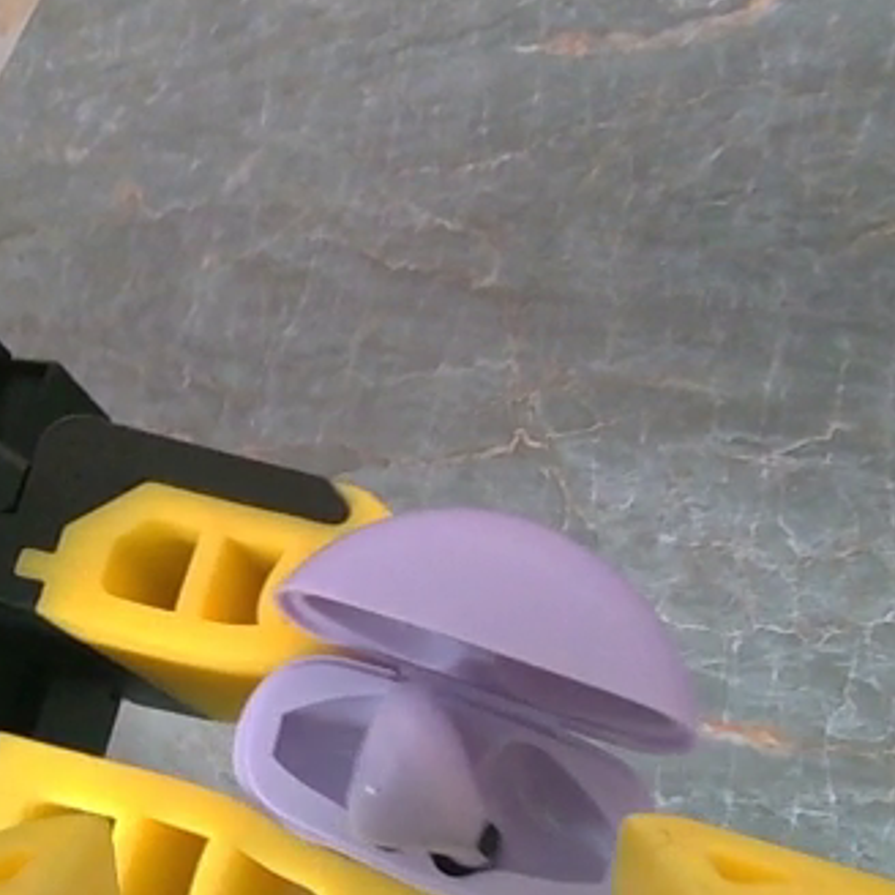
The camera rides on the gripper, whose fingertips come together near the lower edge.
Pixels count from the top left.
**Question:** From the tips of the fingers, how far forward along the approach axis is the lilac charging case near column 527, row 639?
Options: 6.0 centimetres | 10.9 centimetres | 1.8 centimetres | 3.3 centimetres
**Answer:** 1.8 centimetres

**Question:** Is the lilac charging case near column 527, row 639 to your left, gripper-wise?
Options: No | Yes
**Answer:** No

